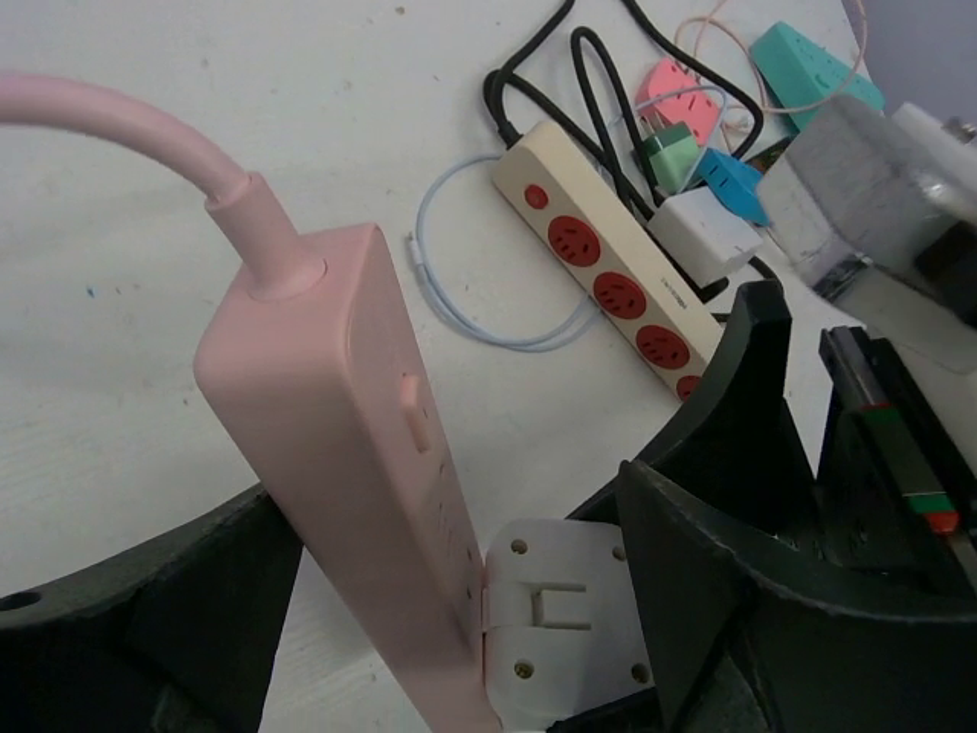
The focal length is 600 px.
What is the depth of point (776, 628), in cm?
7.1
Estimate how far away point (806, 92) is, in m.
0.505
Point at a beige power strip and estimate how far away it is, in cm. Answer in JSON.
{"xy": [544, 176], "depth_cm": 34.0}
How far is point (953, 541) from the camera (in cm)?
10.8
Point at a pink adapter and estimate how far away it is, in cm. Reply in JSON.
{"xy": [307, 367], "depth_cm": 9.3}
